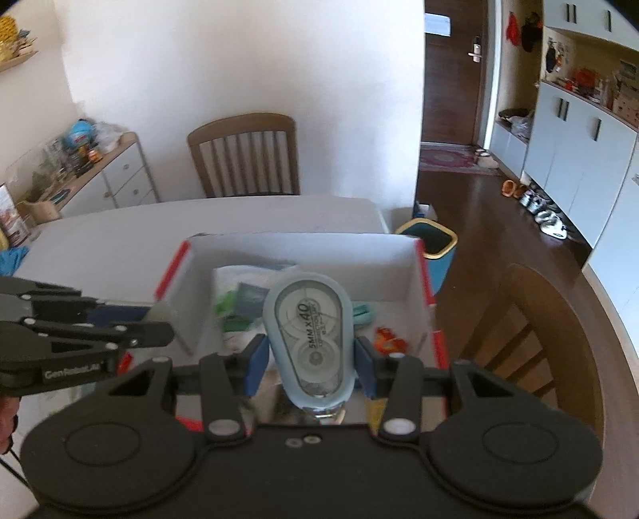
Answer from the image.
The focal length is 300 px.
(1) Taking depth into account, what's the distance between the surface at 228,323 and the surface at 488,122, in millimetres? No need to be exact. Just the number.
Solution: 2948
(2) depth from camera for the surface at 313,165
Report lengths in millimetres. No need to be exact. Just the number.
Solution: 1251
(3) Is the distance from the camera to the surface at 335,182 smaller than the distance from the camera to the surface at 553,353? (yes/no)
Solution: No.
(4) How do the surface at 62,308 and the surface at 488,122 compare, which is closer to the camera?
Solution: surface at 62,308
(5) Is the surface at 228,323 more distant from the camera than 500 millimeters? (yes/no)
Solution: No.
(6) Can you tell how far the surface at 282,402 is from the camera, in millimetres? No need to be exact. Just the number.
Solution: 270
(7) how far is it the surface at 335,182 to the surface at 553,353
Report lengths in millimetres. No need to be exact. Just the number.
Solution: 1153
